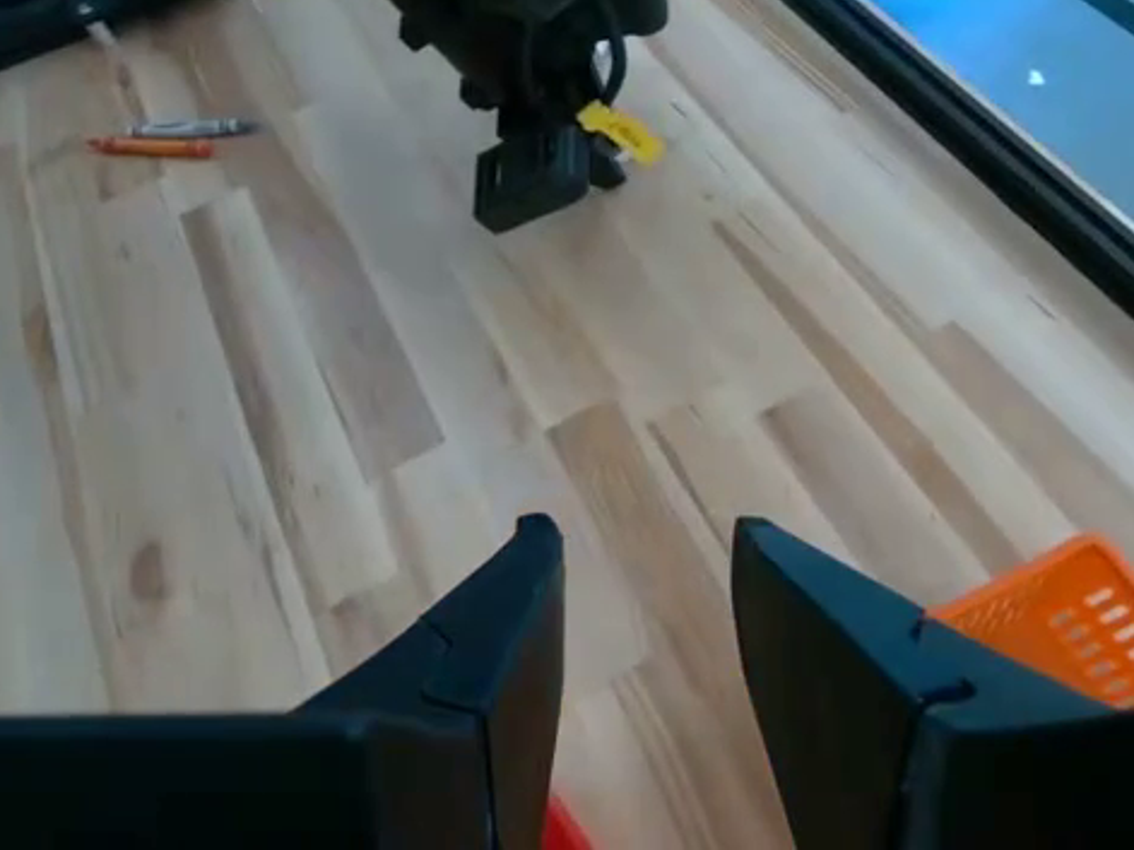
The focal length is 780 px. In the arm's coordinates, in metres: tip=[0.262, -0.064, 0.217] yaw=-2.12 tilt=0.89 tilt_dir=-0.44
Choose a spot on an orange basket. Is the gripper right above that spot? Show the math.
Orange basket: at (1070, 617)
Spot straight below the gripper: (689, 753)
Error right in the image: about 0.148 m
Error up in the image: about 0.043 m
Image right, in the arm's axes = (cos(yaw), sin(yaw)) = (cos(-2.12), sin(-2.12)) = (-0.522, -0.853)
Image up, in the arm's axes = (-sin(yaw), cos(yaw)) = (0.853, -0.522)
Move = error right * image right + error up * image up = 0.148 * (-0.522, -0.853) + 0.043 * (0.853, -0.522) = (-0.041, -0.149) m
Goal = tip + move = (0.262, -0.064) + (-0.041, -0.149) = (0.221, -0.213) m
Length of the move = sqrt((-0.041)^2 + (-0.149)^2) = 0.155 m
Lined up (within 0.02 m)? 0.155 >= 0.02, so no
